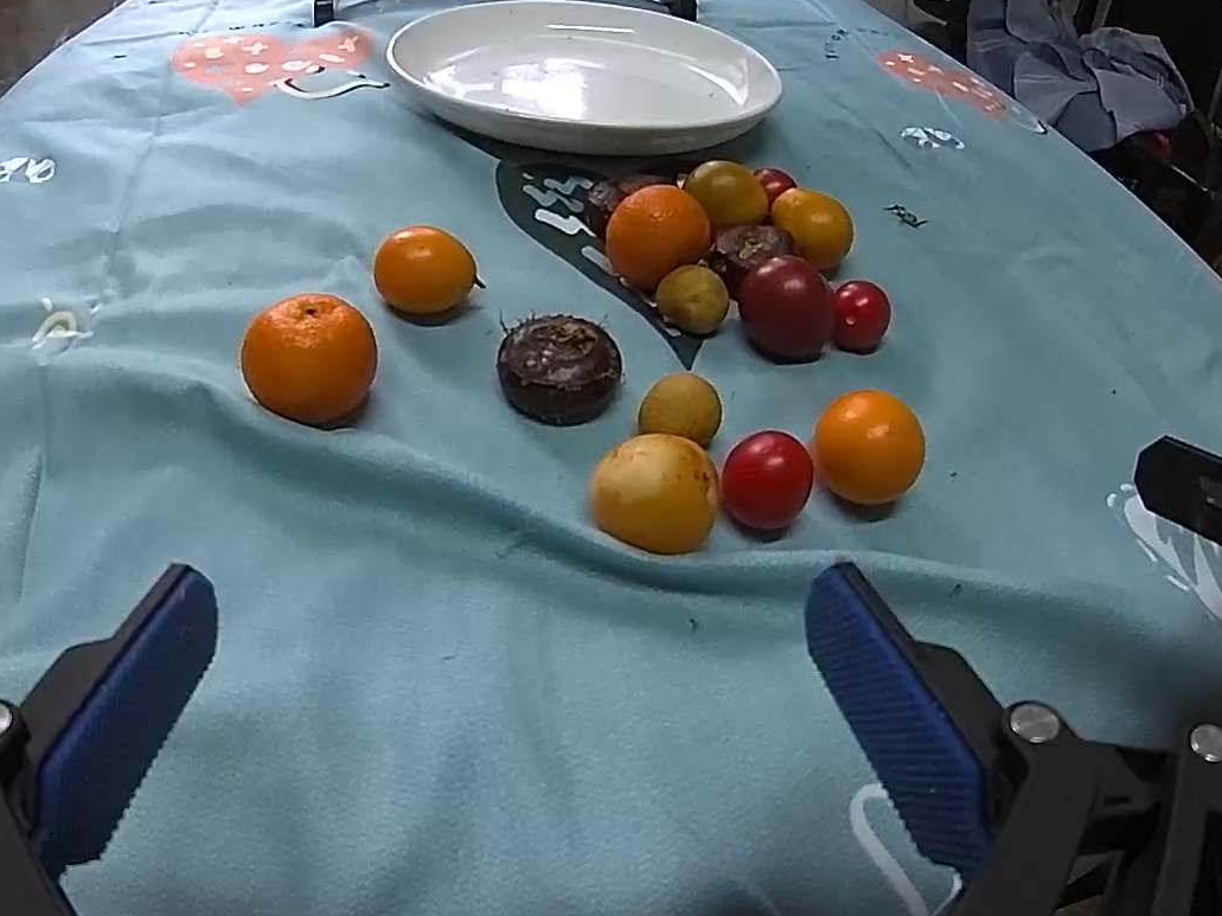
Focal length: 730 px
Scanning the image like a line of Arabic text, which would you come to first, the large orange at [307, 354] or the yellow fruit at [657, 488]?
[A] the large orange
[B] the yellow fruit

B

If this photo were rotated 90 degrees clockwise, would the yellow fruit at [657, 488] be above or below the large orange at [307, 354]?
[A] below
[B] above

A

